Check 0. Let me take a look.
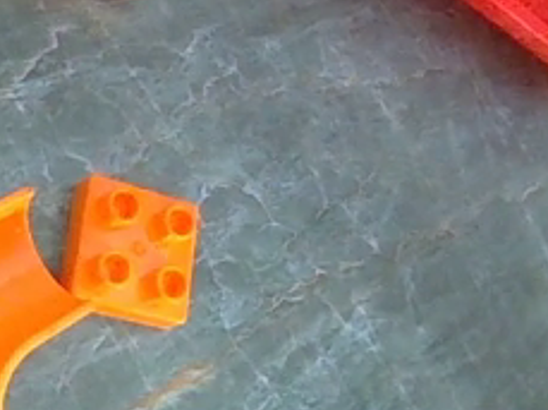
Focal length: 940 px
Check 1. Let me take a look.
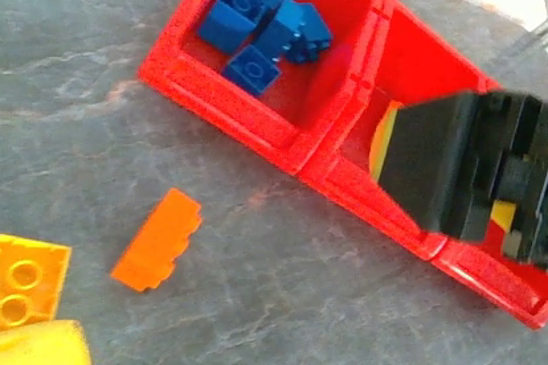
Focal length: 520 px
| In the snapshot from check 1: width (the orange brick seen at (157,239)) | 2.5 cm |
